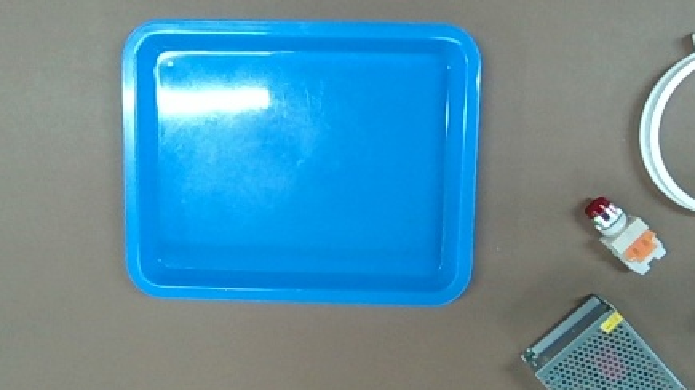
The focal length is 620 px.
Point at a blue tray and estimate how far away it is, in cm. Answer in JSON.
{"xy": [301, 285], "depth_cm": 61.1}
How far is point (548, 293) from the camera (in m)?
0.62
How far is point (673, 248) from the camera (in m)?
0.62
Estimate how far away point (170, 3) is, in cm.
59.9
